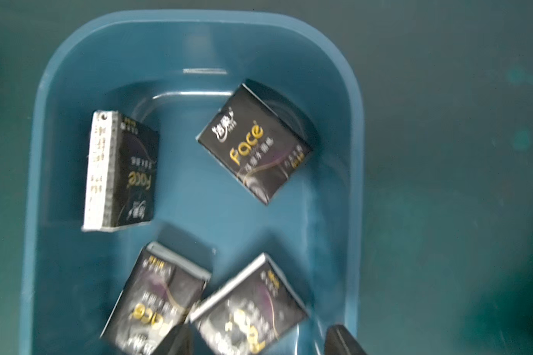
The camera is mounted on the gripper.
Suppose I rotate this shot 90° counterclockwise to make it portrait. Will the black Face packet seen at (165, 285) sit lower or higher in the frame than the black tissue packet seen at (247, 138)?
Lower.
Splitting the picture with one vertical line so the black tissue packet seen at (247, 138) and the black Face packet seen at (165, 285) land on different sides, which side gets the black tissue packet seen at (247, 138): left or right?
Right.
If this photo were rotated 180 degrees, would the box seen at (124, 143) end up right of centre?
Yes.
